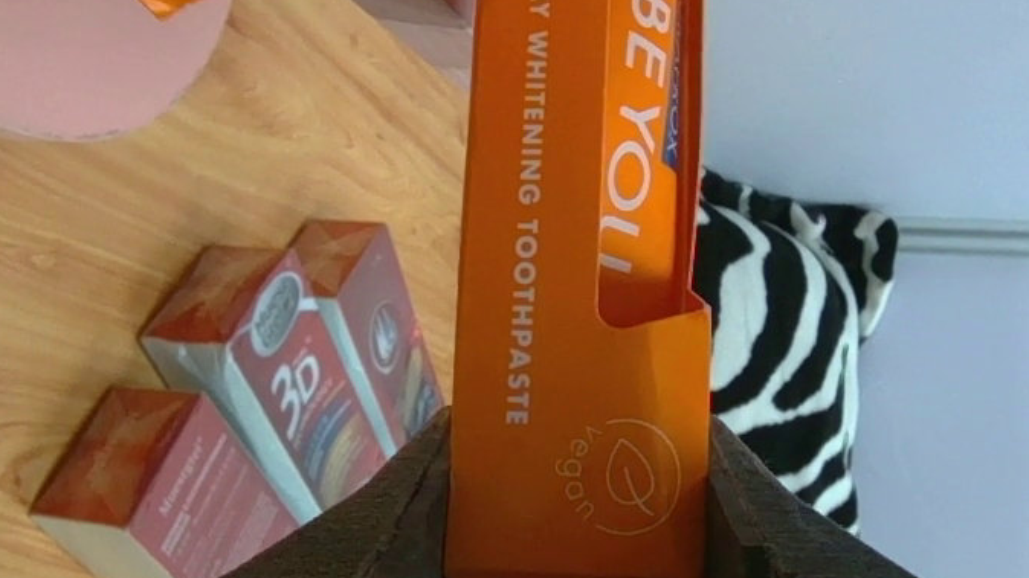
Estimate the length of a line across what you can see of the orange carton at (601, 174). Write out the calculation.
True size ≈ 3.0 cm
Endpoints: (465, 169), (699, 179)
Size in pixels = √((699 - 465)² + (179 - 169)²) = 234 px
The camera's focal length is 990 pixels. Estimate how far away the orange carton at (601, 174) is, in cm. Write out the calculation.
Distance from the camera = focal length · true size / size in pixels = 990 · 3.0 / 234 = 12.7 cm
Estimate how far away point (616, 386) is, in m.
0.116
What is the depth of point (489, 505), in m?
0.114
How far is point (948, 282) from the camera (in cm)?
100.2
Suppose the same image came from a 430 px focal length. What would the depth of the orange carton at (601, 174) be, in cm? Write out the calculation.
Distance from the camera = focal length · true size / size in pixels = 430 · 3.0 / 234 = 5.5 cm
